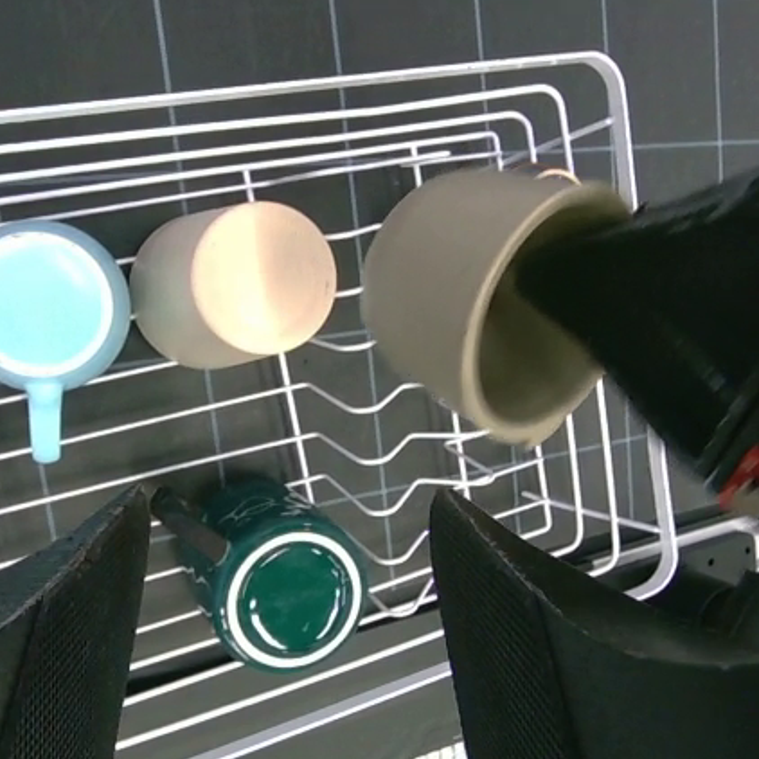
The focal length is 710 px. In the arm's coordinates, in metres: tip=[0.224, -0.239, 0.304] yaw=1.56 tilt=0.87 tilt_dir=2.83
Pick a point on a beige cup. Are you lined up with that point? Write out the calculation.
Beige cup: pixel (452, 326)
Going straight down, the gripper lands at: (135, 425)
Offset right in the picture ≈ 0.041 m
Offset up in the picture ≈ 0.039 m
Picture right, in the arm's axes = (cos(yaw), sin(yaw)) = (cos(1.56), sin(1.56)) = (0.011, 1.000)
Picture up, in the arm's axes = (-sin(yaw), cos(yaw)) = (-1.000, 0.011)
Move = offset right × picture right + offset up × picture up = 0.041 × (0.011, 1.000) + 0.039 × (-1.000, 0.011) = (-0.039, 0.041) m
Goal = tip + move = (0.224, -0.239) + (-0.039, 0.041) = (0.185, -0.198) m
Distance to move = √((-0.039)² + 0.041²) = 0.057 m
Lined up (within 0.02 m)? 0.057 ≥ 0.02, so no
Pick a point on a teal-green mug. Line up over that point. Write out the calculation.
Teal-green mug: pixel (276, 571)
Going straight down, the gripper lands at: (135, 425)
Offset right in the picture ≈ 0.055 m
Offset up in the picture ≈ -0.065 m
Picture right, in the arm's axes = (cos(yaw), sin(yaw)) = (cos(1.56), sin(1.56)) = (0.011, 1.000)
Picture up, in the arm's axes = (-sin(yaw), cos(yaw)) = (-1.000, 0.011)
Move = offset right × picture right + offset up × picture up = 0.055 × (0.011, 1.000) + (-0.065) × (-1.000, 0.011) = (0.066, 0.054) m
Goal = tip + move = (0.224, -0.239) + (0.066, 0.054) = (0.290, -0.185) m
Distance to move = √(0.066² + 0.054²) = 0.085 m
Already lined up (within 0.02 m)? 0.085 ≥ 0.02, so no
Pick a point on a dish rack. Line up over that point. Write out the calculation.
Dish rack: pixel (315, 416)
Going straight down, the gripper lands at: (135, 425)
Offset right in the picture ≈ 0.114 m
Offset up in the picture ≈ 0.003 m
Picture right, in the arm's axes = (cos(yaw), sin(yaw)) = (cos(1.56), sin(1.56)) = (0.011, 1.000)
Picture up, in the arm's axes = (-sin(yaw), cos(yaw)) = (-1.000, 0.011)
Move = offset right × picture right + offset up × picture up = 0.114 × (0.011, 1.000) + 0.003 × (-1.000, 0.011) = (-0.002, 0.114) m
Goal = tip + move = (0.224, -0.239) + (-0.002, 0.114) = (0.222, -0.125) m
Distance to move = √((-0.002)² + 0.114²) = 0.114 m
Already lined up (within 0.02 m)? 0.114 ≥ 0.02, so no
